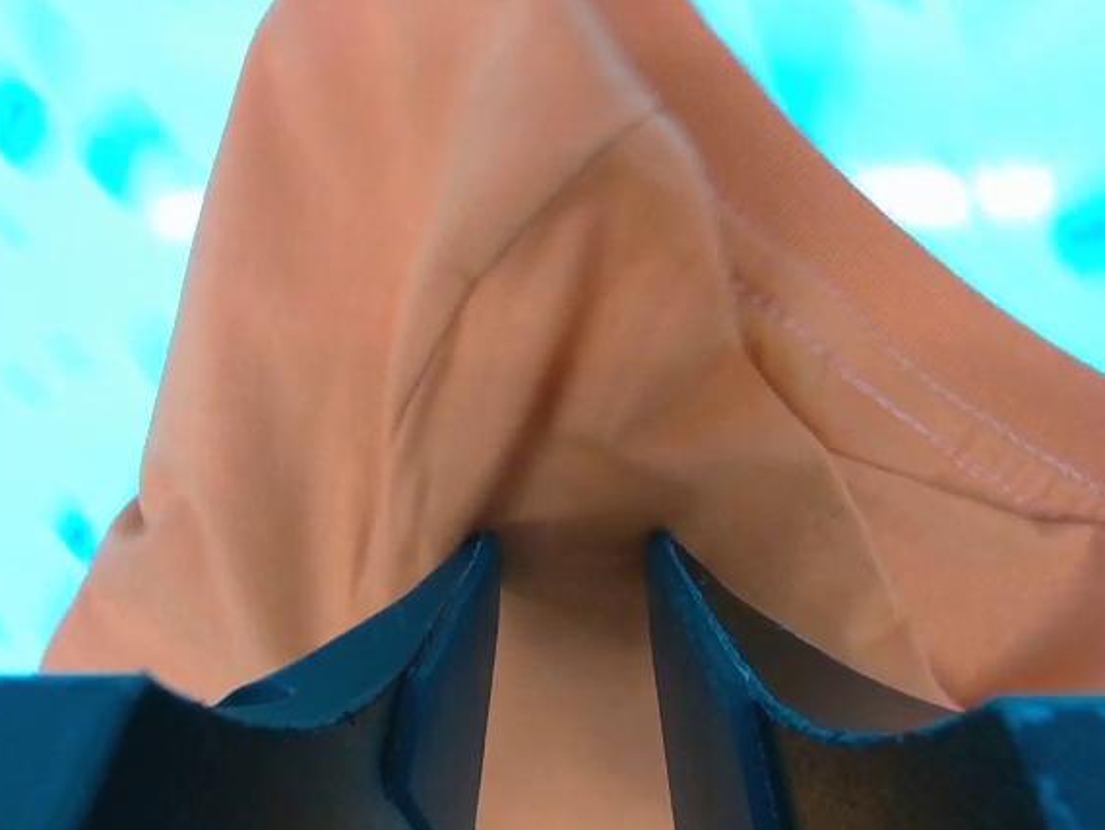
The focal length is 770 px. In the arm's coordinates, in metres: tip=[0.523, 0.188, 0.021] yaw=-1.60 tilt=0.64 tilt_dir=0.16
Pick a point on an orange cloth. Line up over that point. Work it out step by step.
Orange cloth: at (530, 282)
Spot straight below the gripper: (570, 551)
Gap right in the image ≈ -0.003 m
Gap up in the image ≈ 0.051 m
Image right, in the arm's axes = (cos(yaw), sin(yaw)) = (cos(-1.60), sin(-1.60)) = (-0.029, -1.000)
Image up, in the arm's axes = (-sin(yaw), cos(yaw)) = (1.000, -0.029)
Move = gap right · image right + gap up · image up = -0.003 · (-0.029, -1.000) + 0.051 · (1.000, -0.029) = (0.051, 0.002) m
Goal = tip + move = (0.523, 0.188) + (0.051, 0.002) = (0.574, 0.190) m
Distance to move = √(0.051² + 0.002²) = 0.051 m
Lined up before the move (within 0.02 m)? 0.051 ≥ 0.02, so no
